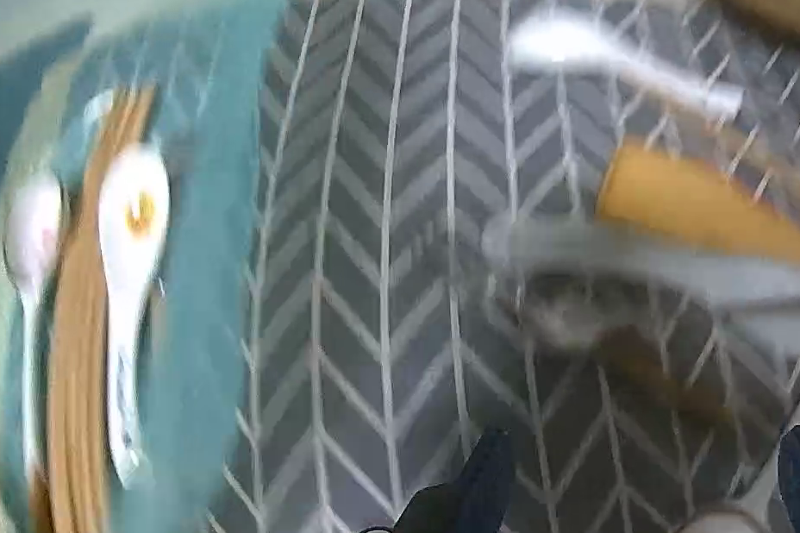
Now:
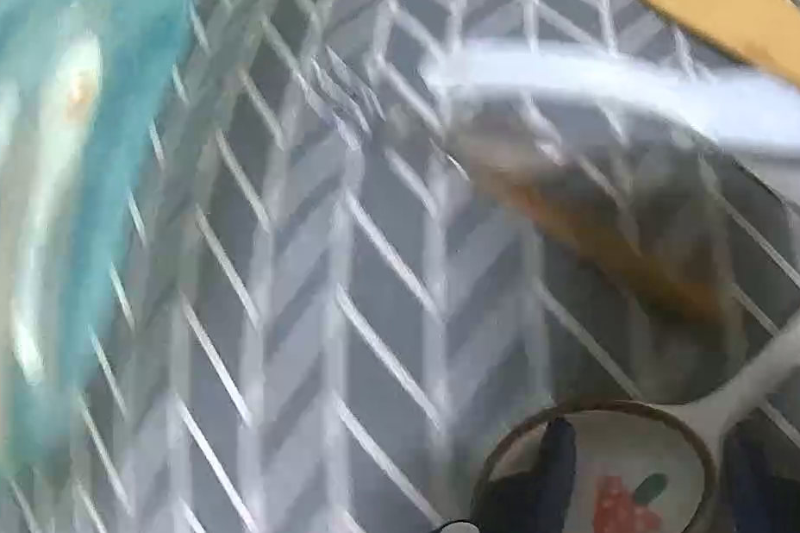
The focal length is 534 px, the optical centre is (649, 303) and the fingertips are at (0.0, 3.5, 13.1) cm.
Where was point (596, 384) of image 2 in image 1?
[656, 478]
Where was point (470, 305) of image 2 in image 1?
[560, 422]
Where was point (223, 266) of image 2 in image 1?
[345, 390]
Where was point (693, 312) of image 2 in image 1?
[716, 419]
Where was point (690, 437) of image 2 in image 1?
[745, 515]
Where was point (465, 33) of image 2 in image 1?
[521, 195]
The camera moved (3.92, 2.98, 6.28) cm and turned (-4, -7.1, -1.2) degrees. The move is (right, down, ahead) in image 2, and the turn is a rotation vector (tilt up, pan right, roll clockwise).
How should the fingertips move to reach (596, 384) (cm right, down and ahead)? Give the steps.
In image 1: (656, 478)
Lens distortion: small
Without the rotation = (656, 478) rotated by (4, 7.1, 1.2) degrees = (719, 440)
Disparity in x = 719 - 596 = 123 px
Pixels from centre = 719 - 649 = 70 px
Depth = (focal length * move right - pixels from centre * move ahead) / disparity = (534 * 3.92 - 70 * 6.28) / 123 = (2093.28 - 439.6) / 123 = 1653.68 / 123 = 13.4 cm
Right of the camera = (x - centre x) * depth / focal length = (596 - 649) * 13.4 / 534 = -1.3 cm
Down from the camera = (y - centre y) * depth / focal length = (384 - 303) * 13.4 / 534 = 2.0 cm
Offset = (right, down, depth) - fingertips = (-1.3, 2.0, 13.4) - (0.0, 3.5, 13.1) = (-1.3, -1.5, 0.3) cm
Would closing now pinch that exact spot? maybe
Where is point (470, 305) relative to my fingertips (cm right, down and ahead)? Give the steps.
In image 1: (560, 422)
Lens distortion: small
Without the rotation = (560, 422) rotated by (4, 7.1, 1.2) degrees = (626, 381)
Disparity in x = 626 - 470 = 156 px
Pixels from centre = 626 - 649 = -23 px
Depth = (focal length * move right - pixels from centre * move ahead) / disparity = (534 * 3.92 - (-23) * 6.28) / 156 = (2093.28 - (-144.44)) / 156 = 2237.72 / 156 = 14.3 cm
Right of the camera: about -5.0 cm
Down from the camera: about 0.1 cm
Offset = (right, down, depth) - fingertips = (-5.0, 0.1, 14.3) - (0.0, 3.5, 13.1) = (-5.0, -3.4, 1.2) cm
Would closing now pinch that exact spot? no
